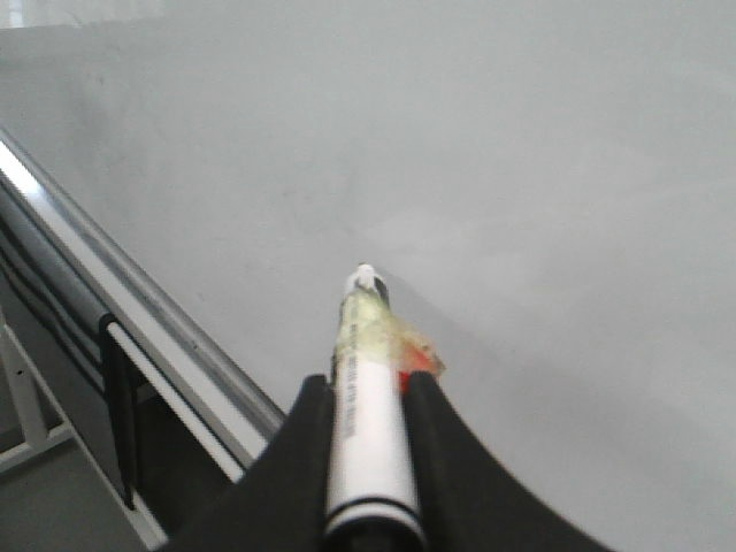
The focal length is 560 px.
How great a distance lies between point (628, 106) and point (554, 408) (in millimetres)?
93

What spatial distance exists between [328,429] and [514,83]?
4.24 inches

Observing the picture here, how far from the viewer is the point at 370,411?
0.100 meters

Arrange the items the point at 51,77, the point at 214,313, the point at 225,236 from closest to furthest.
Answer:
1. the point at 225,236
2. the point at 214,313
3. the point at 51,77

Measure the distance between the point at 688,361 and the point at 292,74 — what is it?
6.44 inches

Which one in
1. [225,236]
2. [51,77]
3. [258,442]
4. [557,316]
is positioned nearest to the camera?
[557,316]

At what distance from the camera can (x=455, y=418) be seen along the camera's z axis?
0.307ft

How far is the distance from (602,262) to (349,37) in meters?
0.110

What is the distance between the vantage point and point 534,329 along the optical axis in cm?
17.3

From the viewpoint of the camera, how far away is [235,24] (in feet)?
0.760

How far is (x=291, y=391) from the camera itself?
0.293 meters

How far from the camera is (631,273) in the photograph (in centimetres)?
14.6

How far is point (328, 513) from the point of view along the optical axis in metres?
0.080

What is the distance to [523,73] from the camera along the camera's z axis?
15.0 centimetres

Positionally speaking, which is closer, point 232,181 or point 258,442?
point 232,181

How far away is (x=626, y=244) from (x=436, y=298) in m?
0.070

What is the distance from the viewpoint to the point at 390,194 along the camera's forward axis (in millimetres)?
199

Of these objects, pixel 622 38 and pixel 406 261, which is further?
pixel 406 261

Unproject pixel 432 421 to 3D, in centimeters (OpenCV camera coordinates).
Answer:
(1.0, 2.6, 9.2)

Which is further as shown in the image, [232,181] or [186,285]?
[186,285]

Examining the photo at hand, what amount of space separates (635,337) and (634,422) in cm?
2.6

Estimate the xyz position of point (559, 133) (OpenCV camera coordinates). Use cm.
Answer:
(4.9, -3.4, 14.8)

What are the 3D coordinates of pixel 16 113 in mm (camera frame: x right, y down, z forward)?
(-304, -129, 485)
